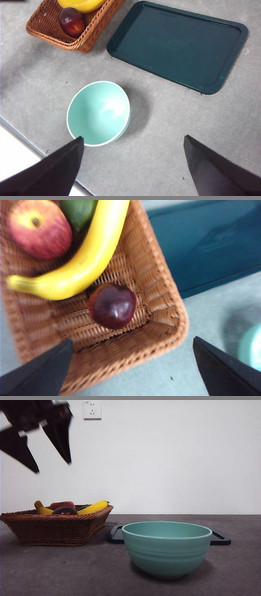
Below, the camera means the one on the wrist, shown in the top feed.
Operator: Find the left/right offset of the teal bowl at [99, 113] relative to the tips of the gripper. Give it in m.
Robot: left 0.073 m
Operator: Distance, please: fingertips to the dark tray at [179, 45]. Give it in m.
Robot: around 0.314 m
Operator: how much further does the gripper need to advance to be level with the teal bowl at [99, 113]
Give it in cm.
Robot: around 24.0 cm
